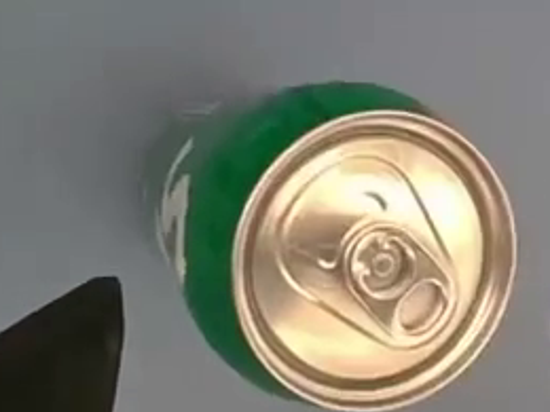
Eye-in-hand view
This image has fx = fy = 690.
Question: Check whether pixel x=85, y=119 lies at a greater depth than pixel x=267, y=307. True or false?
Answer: true

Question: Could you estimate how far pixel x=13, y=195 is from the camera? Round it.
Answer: 21 cm

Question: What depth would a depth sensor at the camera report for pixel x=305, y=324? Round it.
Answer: 11 cm

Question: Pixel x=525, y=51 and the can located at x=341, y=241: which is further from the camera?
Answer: pixel x=525, y=51

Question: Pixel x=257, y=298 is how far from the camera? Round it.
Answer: 10 cm

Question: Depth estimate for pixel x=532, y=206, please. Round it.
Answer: 27 cm

